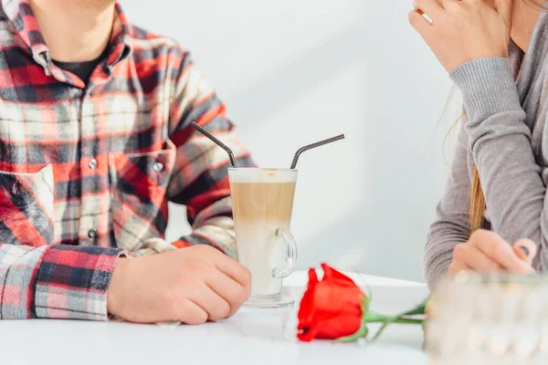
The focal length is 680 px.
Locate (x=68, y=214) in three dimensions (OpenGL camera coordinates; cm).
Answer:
(-38, -6, -127)

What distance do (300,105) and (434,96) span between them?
52 centimetres

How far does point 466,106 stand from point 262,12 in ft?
5.92

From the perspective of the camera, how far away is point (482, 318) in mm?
386

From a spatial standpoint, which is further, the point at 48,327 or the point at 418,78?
the point at 418,78

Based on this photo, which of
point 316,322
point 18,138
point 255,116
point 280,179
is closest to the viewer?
point 316,322

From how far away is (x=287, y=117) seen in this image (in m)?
2.65

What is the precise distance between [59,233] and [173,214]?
133 cm

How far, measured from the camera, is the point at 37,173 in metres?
1.21

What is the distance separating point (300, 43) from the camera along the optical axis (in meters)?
2.66

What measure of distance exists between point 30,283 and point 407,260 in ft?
6.66

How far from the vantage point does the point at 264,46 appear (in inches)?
104

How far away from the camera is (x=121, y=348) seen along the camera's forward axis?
673mm

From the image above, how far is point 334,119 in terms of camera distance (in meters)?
2.70

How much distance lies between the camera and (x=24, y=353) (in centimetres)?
65

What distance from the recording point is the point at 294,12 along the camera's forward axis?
8.68 feet

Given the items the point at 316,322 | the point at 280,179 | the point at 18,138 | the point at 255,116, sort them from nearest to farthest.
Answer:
the point at 316,322
the point at 280,179
the point at 18,138
the point at 255,116

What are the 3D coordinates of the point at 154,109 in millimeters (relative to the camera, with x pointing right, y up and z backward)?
(-231, 141, -1321)

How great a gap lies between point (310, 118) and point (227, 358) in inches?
82.4

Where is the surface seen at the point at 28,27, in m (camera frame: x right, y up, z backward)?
(-0.43, 0.27, -1.20)

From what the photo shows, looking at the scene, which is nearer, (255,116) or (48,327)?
(48,327)

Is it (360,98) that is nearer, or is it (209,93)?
(209,93)

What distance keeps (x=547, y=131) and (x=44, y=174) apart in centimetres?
84
